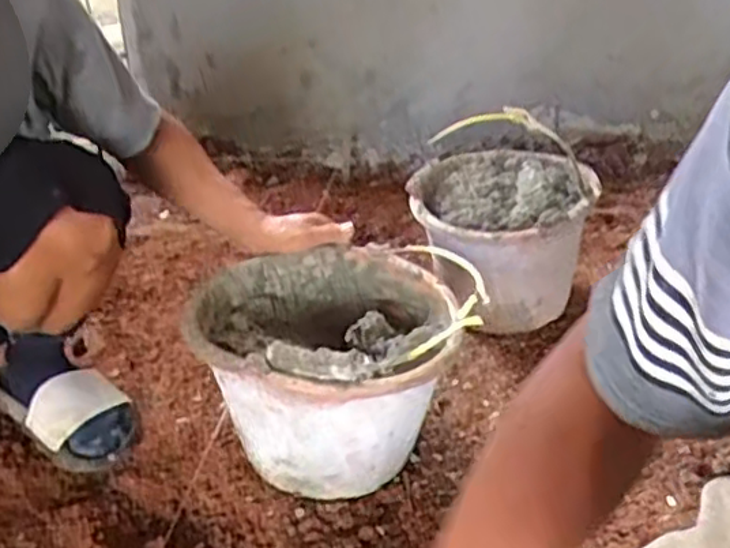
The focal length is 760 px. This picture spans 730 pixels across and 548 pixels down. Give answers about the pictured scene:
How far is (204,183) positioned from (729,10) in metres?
1.041

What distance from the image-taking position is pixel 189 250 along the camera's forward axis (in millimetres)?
1338

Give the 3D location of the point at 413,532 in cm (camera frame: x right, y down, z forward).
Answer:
(4.7, 25.3, 74.2)

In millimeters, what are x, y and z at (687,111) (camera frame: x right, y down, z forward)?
(679, -343, 1598)

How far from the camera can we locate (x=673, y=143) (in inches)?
63.41

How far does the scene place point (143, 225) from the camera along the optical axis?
150.3cm

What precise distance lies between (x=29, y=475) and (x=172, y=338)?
0.941 ft

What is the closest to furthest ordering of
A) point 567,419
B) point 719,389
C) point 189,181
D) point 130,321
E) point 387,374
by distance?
1. point 719,389
2. point 567,419
3. point 387,374
4. point 189,181
5. point 130,321

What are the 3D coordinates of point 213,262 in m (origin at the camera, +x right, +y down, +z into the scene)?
(-0.260, -0.020, 1.300)

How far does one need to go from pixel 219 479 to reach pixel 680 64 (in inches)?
50.08

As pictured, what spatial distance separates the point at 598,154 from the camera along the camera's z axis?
1.647 metres

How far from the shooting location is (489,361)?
3.290 ft

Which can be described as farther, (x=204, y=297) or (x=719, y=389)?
(x=204, y=297)

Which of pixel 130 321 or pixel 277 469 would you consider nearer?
pixel 277 469

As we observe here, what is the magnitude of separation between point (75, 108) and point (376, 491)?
0.497m

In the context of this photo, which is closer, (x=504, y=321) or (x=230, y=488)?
(x=230, y=488)

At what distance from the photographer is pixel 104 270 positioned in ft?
2.536

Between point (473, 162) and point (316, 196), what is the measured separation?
0.541 m

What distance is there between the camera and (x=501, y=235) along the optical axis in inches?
36.98

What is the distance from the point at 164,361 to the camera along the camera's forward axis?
3.409ft

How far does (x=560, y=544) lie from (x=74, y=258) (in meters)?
0.519

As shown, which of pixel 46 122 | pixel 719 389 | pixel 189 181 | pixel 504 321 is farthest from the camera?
pixel 504 321

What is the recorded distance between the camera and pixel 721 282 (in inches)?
11.05
